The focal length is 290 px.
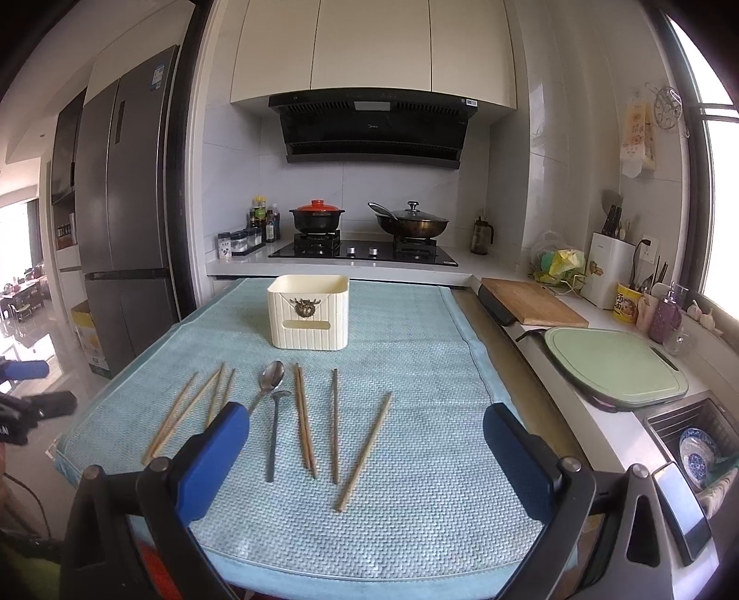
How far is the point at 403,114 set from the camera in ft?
3.39

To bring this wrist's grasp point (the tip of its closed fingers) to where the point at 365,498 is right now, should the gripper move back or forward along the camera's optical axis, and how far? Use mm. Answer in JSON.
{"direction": "forward", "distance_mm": 150}

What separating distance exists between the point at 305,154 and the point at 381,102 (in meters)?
0.49

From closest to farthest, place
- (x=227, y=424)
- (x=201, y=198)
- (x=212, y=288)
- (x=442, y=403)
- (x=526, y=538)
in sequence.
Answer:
(x=227, y=424), (x=526, y=538), (x=442, y=403), (x=201, y=198), (x=212, y=288)

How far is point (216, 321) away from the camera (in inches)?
26.70

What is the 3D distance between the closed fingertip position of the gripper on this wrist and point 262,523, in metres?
0.24

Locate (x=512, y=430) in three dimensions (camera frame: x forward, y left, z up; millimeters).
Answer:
(85, -52, -39)

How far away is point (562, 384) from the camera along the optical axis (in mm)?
380

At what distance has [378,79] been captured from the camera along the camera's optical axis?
0.84 meters

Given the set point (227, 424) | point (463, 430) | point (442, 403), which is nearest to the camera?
point (227, 424)

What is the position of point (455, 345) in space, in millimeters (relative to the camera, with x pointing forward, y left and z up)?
(597, -197, -57)

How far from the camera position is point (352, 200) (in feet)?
4.65

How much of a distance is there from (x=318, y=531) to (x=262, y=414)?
211 millimetres

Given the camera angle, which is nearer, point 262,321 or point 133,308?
point 262,321

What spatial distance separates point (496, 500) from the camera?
0.867ft

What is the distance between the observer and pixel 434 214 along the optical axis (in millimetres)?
1413

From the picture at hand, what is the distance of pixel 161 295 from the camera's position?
1007 mm

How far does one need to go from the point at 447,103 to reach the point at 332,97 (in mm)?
469

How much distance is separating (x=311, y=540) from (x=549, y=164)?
1.29 meters

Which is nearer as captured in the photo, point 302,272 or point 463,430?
point 463,430

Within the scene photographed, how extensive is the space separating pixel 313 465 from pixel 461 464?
0.19 metres

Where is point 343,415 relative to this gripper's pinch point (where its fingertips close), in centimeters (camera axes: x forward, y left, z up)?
(28.2, 3.3, -10.8)

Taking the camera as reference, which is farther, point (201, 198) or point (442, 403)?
point (201, 198)

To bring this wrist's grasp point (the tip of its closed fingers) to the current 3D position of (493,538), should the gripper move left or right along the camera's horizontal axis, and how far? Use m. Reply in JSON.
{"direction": "right", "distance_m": 0.140}

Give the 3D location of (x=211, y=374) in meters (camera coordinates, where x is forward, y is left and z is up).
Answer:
(0.476, 0.291, -0.104)

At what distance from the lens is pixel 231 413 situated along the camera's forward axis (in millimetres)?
99

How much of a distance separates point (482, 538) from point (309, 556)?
184 millimetres
